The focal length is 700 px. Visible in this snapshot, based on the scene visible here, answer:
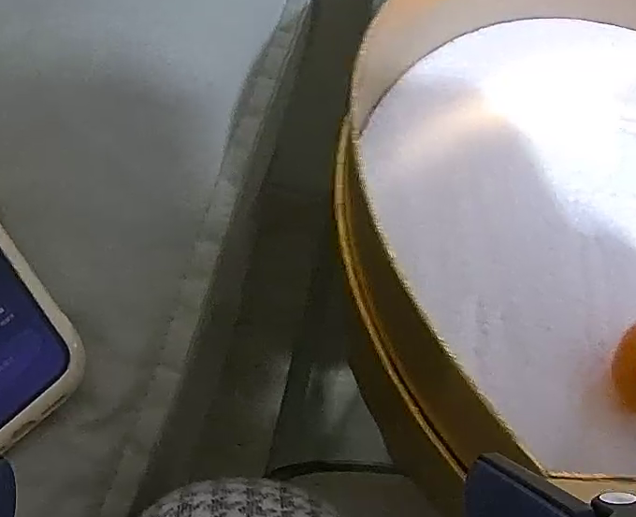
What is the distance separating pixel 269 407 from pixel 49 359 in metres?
0.103

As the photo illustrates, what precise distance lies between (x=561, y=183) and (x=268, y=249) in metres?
0.150

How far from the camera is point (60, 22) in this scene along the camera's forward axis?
386 mm

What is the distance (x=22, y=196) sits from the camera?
31.2cm

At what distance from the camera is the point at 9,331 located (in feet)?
0.880

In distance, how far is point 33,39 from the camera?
37.9cm

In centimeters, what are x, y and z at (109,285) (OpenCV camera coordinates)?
(-9.0, 1.2, 29.3)

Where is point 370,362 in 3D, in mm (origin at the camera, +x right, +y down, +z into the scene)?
(20, 38, 256)

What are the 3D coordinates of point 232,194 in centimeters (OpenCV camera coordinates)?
(-4.0, -3.0, 32.8)

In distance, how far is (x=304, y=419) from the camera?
1.001 feet

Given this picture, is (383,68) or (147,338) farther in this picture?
(383,68)

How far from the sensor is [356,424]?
11.57 inches

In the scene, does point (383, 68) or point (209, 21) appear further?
point (209, 21)

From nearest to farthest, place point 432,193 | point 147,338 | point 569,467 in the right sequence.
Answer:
point 569,467 < point 147,338 < point 432,193

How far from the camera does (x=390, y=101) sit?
13.85 inches

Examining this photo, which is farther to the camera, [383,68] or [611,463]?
[383,68]

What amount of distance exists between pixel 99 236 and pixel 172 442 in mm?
98

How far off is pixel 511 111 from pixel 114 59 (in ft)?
0.712

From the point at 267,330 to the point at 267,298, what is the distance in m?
0.016

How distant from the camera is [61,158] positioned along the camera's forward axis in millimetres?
326

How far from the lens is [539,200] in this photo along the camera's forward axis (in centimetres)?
32.3

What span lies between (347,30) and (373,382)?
0.289m

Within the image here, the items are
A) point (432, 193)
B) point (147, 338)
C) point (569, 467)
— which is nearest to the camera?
point (569, 467)
